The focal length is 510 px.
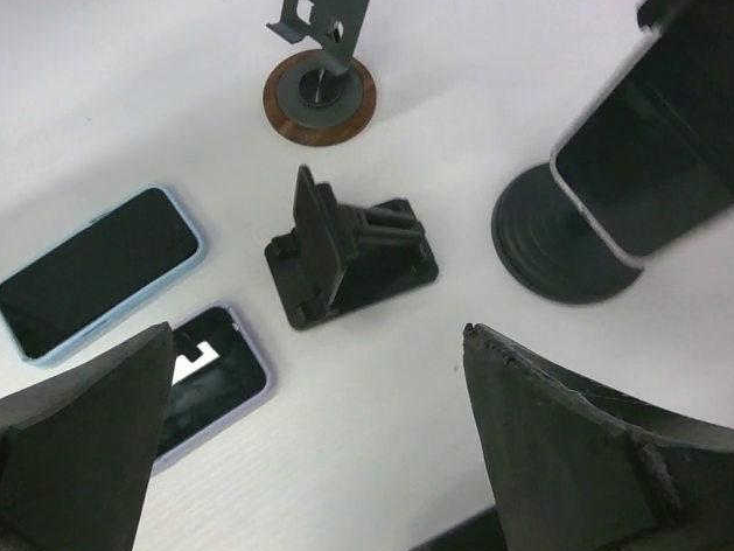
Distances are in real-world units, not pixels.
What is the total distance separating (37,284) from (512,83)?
406 mm

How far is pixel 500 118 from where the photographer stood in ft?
1.379

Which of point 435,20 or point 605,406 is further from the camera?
point 435,20

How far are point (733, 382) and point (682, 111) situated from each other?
0.238 meters

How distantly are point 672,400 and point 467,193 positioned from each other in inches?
7.86

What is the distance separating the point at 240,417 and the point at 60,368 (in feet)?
0.448

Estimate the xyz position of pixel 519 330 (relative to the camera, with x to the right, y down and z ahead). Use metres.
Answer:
(0.106, 0.039, 0.364)

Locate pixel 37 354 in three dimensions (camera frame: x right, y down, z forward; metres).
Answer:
(-0.229, 0.055, 0.330)

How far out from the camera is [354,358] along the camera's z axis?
35.2cm

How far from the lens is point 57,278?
0.348m

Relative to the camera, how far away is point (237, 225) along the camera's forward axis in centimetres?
37.9

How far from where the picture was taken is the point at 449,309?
36.7 centimetres

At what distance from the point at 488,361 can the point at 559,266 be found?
0.260m

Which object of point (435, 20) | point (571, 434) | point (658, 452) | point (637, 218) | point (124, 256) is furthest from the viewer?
point (435, 20)

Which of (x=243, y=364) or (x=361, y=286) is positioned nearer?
(x=243, y=364)

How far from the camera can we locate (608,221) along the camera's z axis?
0.863ft

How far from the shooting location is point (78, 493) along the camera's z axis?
8.6 cm

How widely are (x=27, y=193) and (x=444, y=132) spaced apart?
1.111 feet

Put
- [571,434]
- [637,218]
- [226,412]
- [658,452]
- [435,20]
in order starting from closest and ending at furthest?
1. [658,452]
2. [571,434]
3. [637,218]
4. [226,412]
5. [435,20]

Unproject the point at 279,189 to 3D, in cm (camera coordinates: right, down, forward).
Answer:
(-6.9, -6.7, 39.1)

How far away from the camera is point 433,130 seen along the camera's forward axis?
0.414 metres

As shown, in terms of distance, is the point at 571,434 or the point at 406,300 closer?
the point at 571,434

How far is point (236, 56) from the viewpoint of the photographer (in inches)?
16.91
